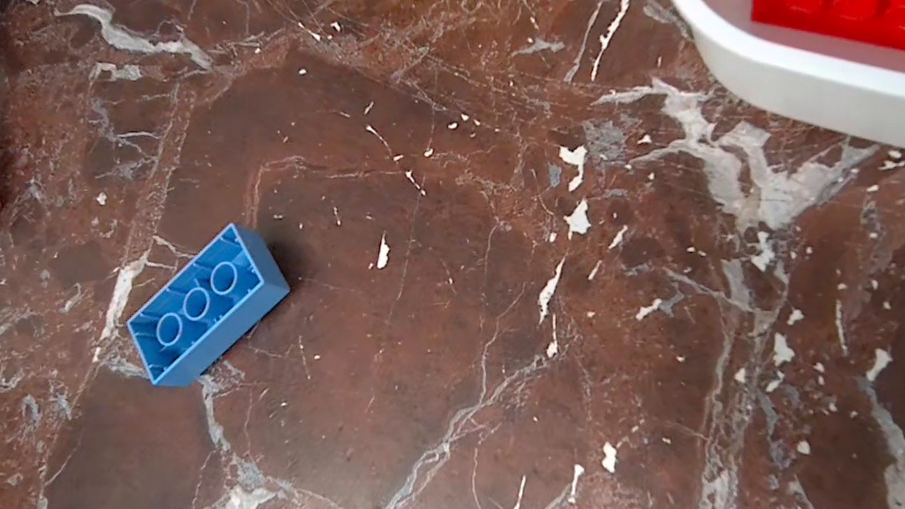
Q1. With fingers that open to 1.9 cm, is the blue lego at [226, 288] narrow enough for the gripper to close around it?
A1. no

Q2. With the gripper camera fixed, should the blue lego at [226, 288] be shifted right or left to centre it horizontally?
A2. right

